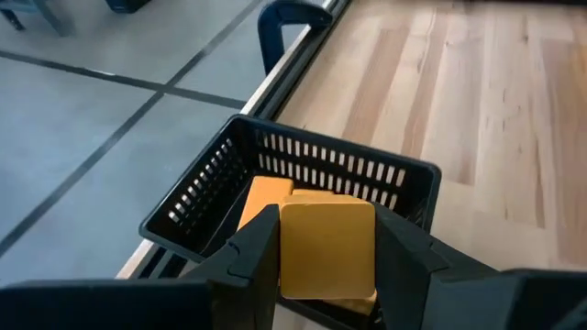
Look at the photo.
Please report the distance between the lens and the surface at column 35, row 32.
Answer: 114.9 inches
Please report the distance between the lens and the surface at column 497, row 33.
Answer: 14.2 inches
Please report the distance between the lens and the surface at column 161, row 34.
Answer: 102.7 inches
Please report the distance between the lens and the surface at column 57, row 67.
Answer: 95.5 inches
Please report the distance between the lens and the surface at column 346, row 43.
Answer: 15.0 inches
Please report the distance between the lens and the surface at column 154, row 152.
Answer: 63.9 inches
